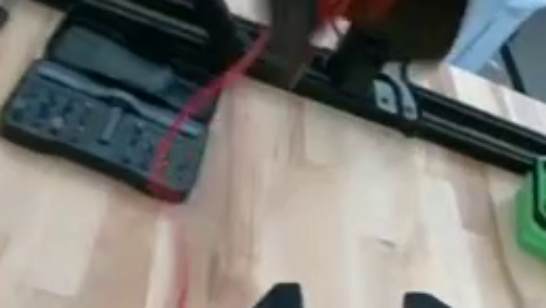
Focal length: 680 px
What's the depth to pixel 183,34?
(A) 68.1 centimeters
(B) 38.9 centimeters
(A)
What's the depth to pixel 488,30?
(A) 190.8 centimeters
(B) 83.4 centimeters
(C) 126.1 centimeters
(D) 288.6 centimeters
(A)
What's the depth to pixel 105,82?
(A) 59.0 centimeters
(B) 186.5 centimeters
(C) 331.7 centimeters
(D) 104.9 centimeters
(A)
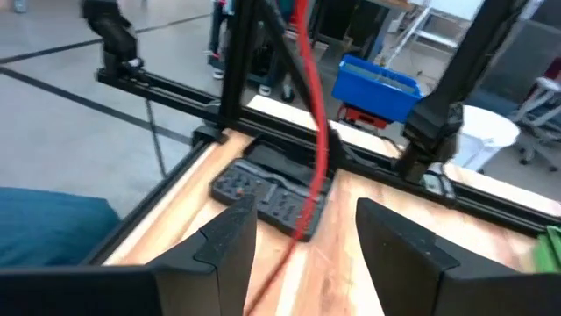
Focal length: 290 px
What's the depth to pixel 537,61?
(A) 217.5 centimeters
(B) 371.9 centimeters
(A)
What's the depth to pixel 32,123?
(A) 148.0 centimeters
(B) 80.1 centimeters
(A)
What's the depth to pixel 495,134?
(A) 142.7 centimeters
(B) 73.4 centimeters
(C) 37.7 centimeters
(A)
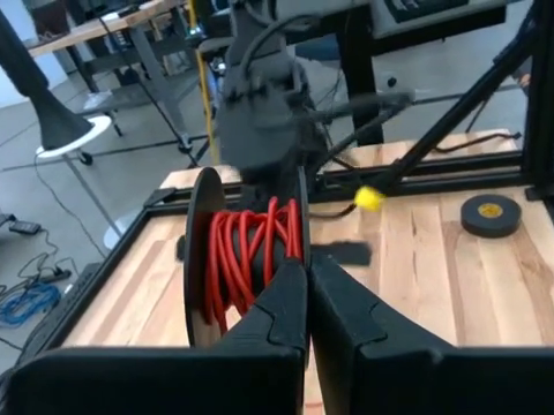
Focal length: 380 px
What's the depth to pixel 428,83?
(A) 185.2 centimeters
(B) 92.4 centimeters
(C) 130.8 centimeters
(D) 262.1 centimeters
(D)
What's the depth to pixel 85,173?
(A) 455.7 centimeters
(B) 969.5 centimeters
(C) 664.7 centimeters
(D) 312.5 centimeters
(D)
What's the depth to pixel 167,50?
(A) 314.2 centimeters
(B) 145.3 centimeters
(A)
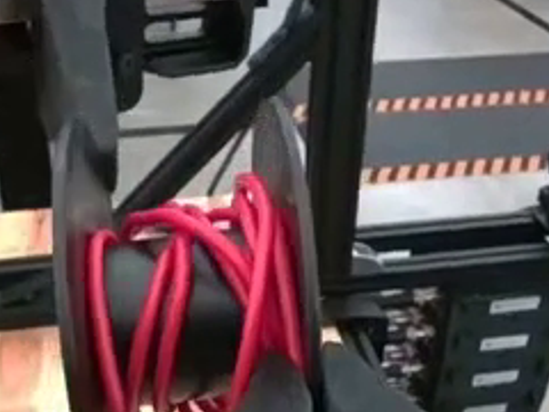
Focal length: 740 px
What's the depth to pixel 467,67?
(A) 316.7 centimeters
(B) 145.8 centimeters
(A)
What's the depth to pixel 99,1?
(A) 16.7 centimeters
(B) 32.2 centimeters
(A)
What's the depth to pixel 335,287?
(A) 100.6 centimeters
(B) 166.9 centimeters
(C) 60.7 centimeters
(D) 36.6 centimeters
(C)
